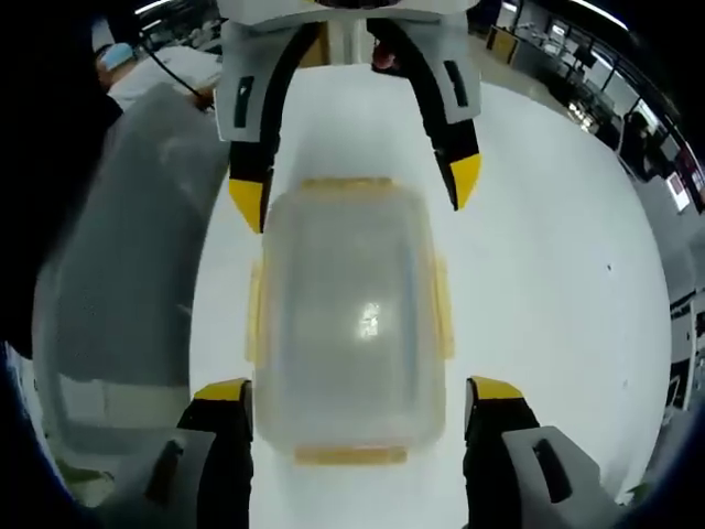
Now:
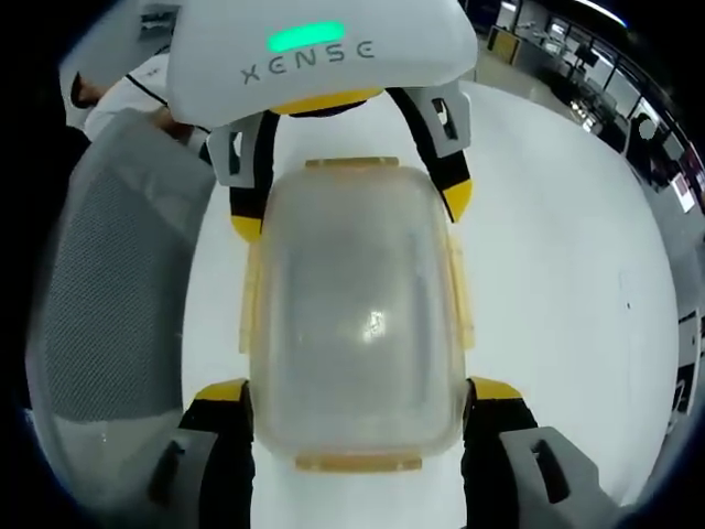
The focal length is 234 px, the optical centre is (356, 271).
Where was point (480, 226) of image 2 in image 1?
hidden
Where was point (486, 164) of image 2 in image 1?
hidden
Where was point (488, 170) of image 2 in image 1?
hidden
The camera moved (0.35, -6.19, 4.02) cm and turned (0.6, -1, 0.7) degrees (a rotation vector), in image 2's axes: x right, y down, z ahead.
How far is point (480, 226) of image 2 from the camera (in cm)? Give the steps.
Same point in image 1: hidden, so can't triangulate
Depth by eye ≈ 20.4 cm
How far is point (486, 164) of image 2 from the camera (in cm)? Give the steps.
Same point in image 1: hidden, so can't triangulate
Depth by eye ≈ 23.3 cm
